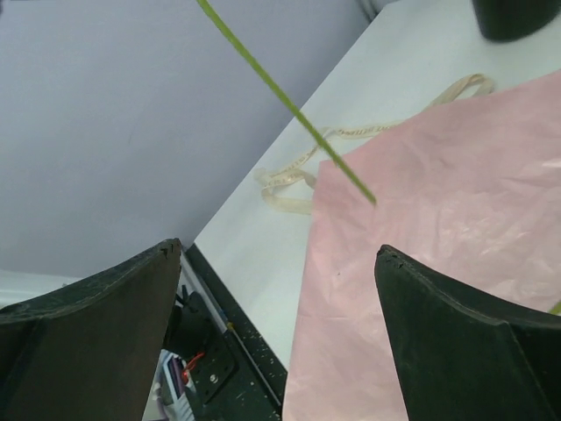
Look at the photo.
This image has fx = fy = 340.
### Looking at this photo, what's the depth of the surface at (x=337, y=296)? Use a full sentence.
The surface at (x=337, y=296) appears at a camera distance of 39.9 cm.

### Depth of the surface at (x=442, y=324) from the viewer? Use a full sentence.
From the viewpoint of this photo, the surface at (x=442, y=324) is 8.7 cm away.

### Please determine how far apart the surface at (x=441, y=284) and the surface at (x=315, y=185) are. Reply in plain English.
Straight-line distance, the surface at (x=441, y=284) to the surface at (x=315, y=185): 45.0 cm.

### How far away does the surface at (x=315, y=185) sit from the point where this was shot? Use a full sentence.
Seen from the camera, the surface at (x=315, y=185) lies at a depth of 54.2 cm.

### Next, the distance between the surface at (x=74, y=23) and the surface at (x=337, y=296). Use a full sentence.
The segment joining the surface at (x=74, y=23) and the surface at (x=337, y=296) has a length of 61.8 cm.

